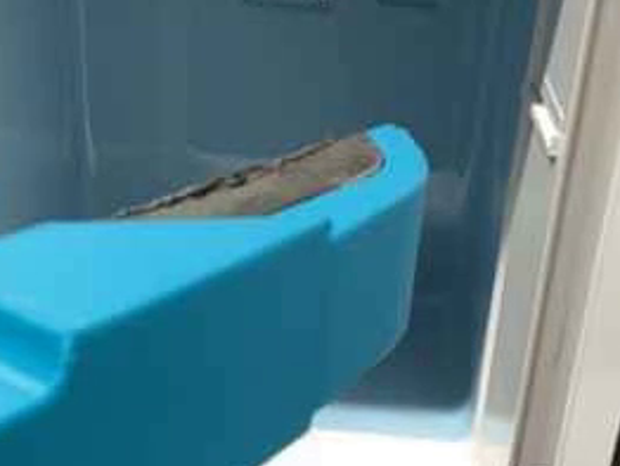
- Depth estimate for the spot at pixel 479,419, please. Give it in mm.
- 417 mm
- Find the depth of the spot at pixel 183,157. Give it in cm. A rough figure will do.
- 51 cm
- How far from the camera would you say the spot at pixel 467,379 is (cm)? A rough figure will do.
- 45 cm
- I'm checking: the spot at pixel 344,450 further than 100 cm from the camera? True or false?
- false
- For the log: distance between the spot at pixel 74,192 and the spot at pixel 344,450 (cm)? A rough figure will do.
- 18 cm
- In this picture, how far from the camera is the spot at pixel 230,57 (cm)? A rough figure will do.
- 49 cm
